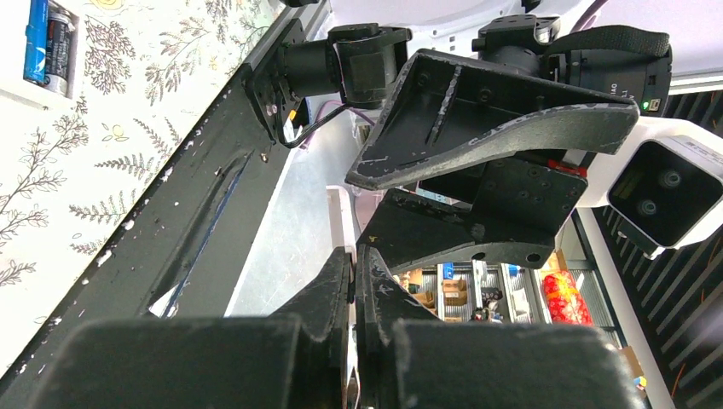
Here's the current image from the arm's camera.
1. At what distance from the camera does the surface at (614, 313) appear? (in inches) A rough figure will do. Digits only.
154
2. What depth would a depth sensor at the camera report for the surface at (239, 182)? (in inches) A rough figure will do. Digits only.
14
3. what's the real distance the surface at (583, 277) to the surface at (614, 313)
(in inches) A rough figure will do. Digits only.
19
